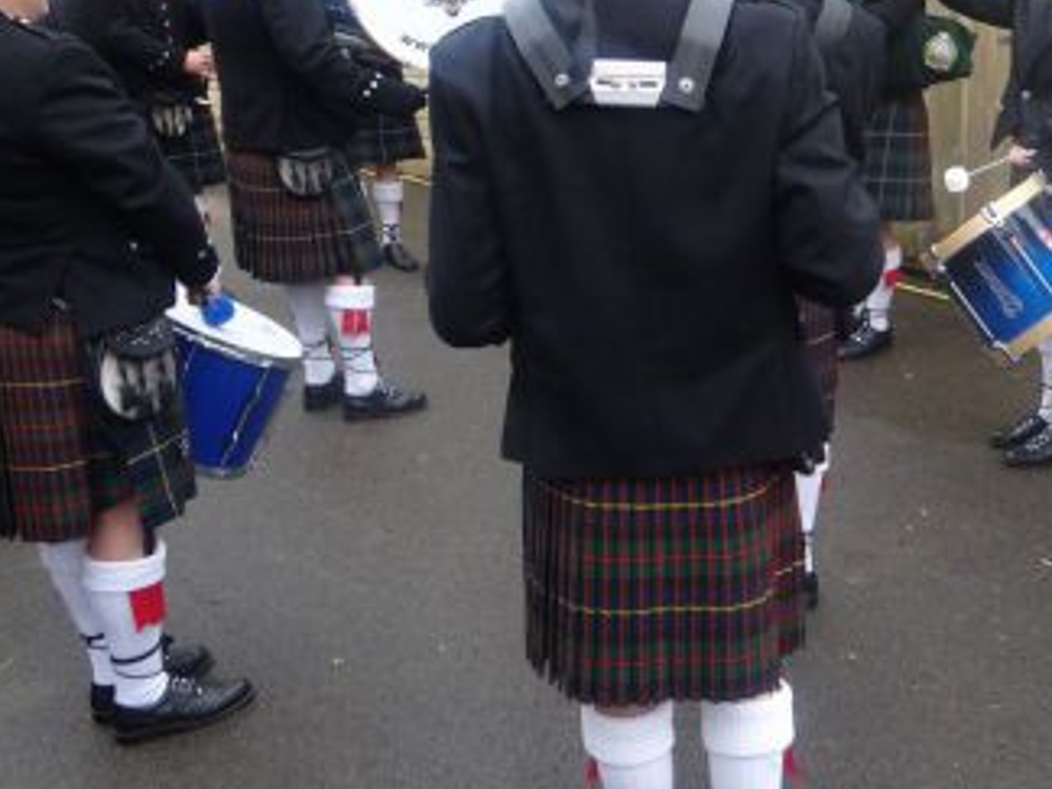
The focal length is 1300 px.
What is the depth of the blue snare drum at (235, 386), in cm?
275.2
